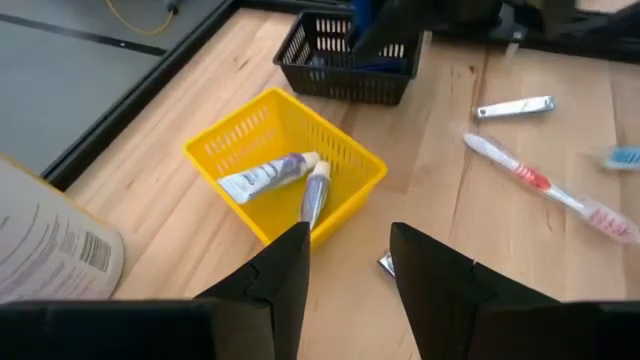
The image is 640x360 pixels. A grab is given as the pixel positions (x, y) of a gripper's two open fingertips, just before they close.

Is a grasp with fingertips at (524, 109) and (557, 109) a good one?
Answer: No

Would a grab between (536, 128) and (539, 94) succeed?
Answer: Yes

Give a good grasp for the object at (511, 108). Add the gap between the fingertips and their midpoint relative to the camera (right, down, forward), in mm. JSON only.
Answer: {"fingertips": [[506, 100], [519, 124]], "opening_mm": 37, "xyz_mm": [207, -77, 351]}

